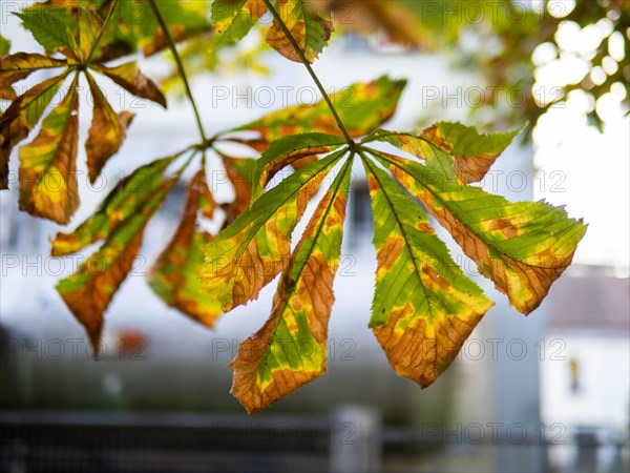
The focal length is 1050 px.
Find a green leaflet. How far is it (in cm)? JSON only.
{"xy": [296, 310], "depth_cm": 60.9}
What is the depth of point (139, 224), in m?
0.763
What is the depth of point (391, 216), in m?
0.628
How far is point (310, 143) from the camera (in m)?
0.589
